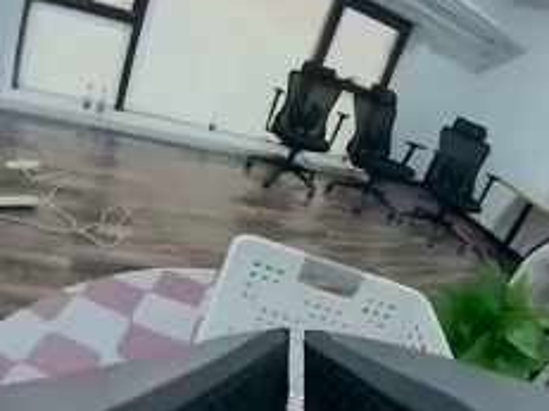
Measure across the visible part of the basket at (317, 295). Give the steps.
True size ≈ 27.0 cm
Edge pixels: (213, 287), (429, 302)
Apparent size = √((429 - 213)² + (302 - 287)²) = 217 px
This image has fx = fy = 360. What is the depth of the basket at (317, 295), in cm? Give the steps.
Distance = focal length · true size / apparent size = 360 · 27.0 / 217 = 44.8 cm
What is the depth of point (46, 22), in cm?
251.2
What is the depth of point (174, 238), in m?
1.861
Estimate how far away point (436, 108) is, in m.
4.036
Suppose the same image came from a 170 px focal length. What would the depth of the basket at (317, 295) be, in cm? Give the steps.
Distance = focal length · true size / apparent size = 170 · 27.0 / 217 = 21.2 cm
